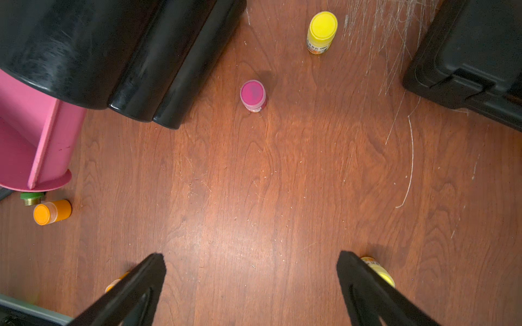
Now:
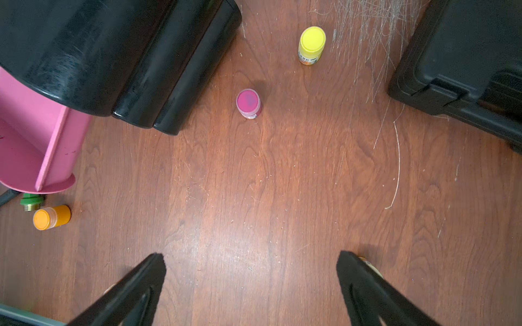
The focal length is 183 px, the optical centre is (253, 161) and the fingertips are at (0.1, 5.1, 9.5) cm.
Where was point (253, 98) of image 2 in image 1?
[258, 90]
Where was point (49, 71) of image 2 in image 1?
[34, 59]
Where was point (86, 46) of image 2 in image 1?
[76, 31]
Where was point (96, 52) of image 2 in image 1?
[87, 37]
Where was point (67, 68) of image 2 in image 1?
[54, 56]
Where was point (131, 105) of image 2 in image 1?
[128, 97]
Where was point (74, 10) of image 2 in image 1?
out of view
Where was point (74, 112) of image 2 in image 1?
[66, 105]
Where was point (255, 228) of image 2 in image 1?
[259, 226]
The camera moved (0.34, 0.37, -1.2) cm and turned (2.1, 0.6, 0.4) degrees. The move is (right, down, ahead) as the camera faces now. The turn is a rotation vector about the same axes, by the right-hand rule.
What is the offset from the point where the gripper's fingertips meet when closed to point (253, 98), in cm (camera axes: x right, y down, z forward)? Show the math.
Match in image 1: (258, 90)
Lens distortion: small
With the camera's turn undone = (258, 90) rotated by (-2.1, -0.6, -0.4) degrees = (256, 98)
Shift in x = 256 - 253 = 3 px, too small to triangulate
Estimated depth ~ 25.1 cm
Right of the camera ~ 0.0 cm
Down from the camera ~ -7.9 cm
From the fingertips = (right, down, depth) - fingertips = (0.0, -7.9, 25.1) - (0.1, 5.1, 9.5) = (-0.1, -13.0, 15.6) cm
Between the fingers? no
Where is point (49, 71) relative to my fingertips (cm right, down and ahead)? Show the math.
Match in image 1: (34, 59)
Lens distortion: small
With the camera's turn undone = (34, 59) rotated by (-2.1, -0.6, -0.4) degrees = (33, 68)
Shift in x = 33 - 49 = -16 px
Pixels from centre = 33 - 253 = -220 px
Depth = (focal length * move right - pixels from centre * move ahead) / shift = (183 * 0.34 - (-220) * (-1.2)) / (-16) = (62.22 - 264) / (-16) = -201.78 / (-16) = 12.6 cm
Right of the camera ~ -14.1 cm
Down from the camera ~ -5.8 cm
From the fingertips = (right, down, depth) - fingertips = (-14.1, -5.8, 12.6) - (0.1, 5.1, 9.5) = (-14.2, -10.9, 3.1) cm
Between the fingers? no
